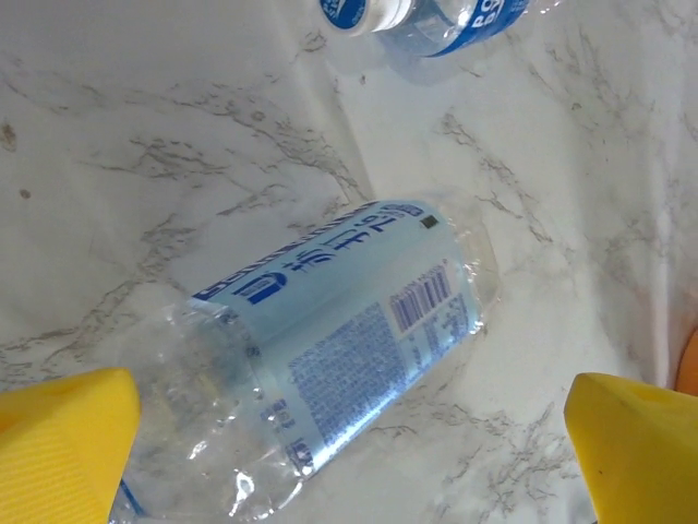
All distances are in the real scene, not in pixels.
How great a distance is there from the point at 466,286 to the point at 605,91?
296 mm

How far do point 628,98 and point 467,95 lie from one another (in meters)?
0.224

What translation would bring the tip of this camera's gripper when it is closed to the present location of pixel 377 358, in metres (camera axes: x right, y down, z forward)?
(0.008, -0.002, 0.026)

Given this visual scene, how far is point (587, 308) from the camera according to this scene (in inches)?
12.51

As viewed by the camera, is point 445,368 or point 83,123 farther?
point 445,368

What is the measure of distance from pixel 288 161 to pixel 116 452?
11.7cm

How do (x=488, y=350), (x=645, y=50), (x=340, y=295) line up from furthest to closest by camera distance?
1. (x=645, y=50)
2. (x=488, y=350)
3. (x=340, y=295)

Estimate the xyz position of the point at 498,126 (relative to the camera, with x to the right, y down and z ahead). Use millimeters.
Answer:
(90, -80, 254)

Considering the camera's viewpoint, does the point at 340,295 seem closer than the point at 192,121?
Yes

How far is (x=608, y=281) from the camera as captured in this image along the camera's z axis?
338 millimetres

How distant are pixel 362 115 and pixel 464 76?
8.0 cm

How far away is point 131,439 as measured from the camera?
9.4 cm

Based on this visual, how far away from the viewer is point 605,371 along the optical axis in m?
0.335

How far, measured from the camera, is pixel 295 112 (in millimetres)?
172

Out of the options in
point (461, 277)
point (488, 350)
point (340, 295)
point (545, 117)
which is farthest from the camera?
point (545, 117)

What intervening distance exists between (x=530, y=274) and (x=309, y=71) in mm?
186

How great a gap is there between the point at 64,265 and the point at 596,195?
1.138ft

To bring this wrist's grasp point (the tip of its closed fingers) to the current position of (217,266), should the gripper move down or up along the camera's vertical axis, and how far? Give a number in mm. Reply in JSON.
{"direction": "up", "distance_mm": 27}

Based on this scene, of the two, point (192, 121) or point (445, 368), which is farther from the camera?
point (445, 368)

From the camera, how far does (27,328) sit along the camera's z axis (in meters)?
0.120

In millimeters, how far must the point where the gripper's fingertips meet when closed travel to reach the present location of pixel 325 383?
17

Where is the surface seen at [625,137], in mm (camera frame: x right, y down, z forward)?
(238, -105, 362)

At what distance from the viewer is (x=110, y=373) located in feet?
0.286

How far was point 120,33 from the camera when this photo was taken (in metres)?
0.135

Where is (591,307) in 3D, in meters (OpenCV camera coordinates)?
(0.185, 0.036, 0.321)

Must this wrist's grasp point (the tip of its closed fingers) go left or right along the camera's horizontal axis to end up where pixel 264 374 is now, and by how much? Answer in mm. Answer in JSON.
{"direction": "left", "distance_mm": 21}

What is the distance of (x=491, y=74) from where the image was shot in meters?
0.250
